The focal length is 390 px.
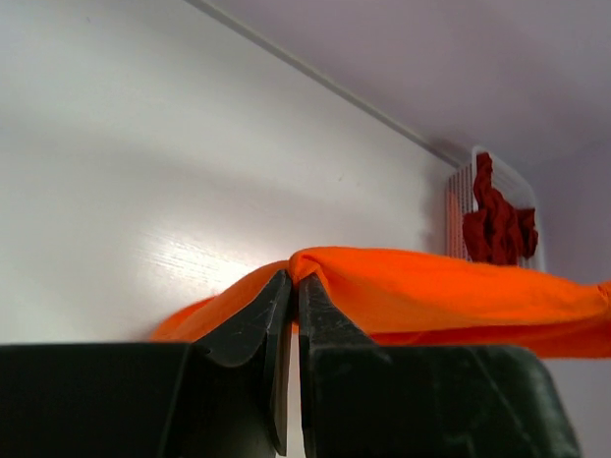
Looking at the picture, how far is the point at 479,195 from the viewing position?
2.540 ft

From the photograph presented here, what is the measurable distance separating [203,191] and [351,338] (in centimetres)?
52.2

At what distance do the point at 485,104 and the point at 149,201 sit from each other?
70.5 centimetres

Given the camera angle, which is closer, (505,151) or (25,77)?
(25,77)

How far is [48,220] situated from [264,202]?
0.967 feet

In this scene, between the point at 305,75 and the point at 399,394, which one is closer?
the point at 399,394

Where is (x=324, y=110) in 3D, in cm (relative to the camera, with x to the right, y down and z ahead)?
(3.8, -23.5, 76.5)

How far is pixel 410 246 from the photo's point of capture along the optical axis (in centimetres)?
79.1

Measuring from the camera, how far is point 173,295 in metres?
0.507

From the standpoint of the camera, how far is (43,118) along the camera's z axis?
48.2 cm

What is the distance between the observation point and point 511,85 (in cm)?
76.2

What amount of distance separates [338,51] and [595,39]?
0.446 metres

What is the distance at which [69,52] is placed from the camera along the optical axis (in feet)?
1.713

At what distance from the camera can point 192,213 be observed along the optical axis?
1.815ft

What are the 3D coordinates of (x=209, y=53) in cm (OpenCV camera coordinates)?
(-16.1, -29.5, 65.1)

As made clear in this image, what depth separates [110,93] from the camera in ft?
1.763

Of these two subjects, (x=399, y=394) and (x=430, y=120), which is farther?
(x=430, y=120)
